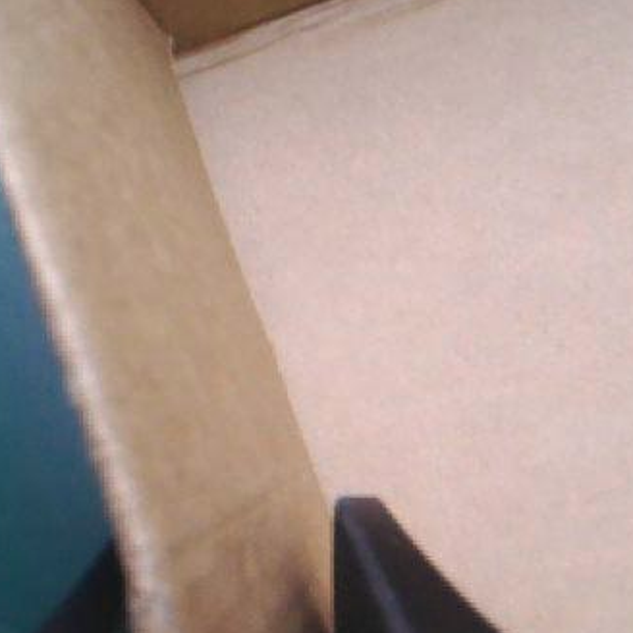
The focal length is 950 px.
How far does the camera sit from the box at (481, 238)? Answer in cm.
16.3
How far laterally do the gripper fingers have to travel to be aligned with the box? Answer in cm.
right by 3.9
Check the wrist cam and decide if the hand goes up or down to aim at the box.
up
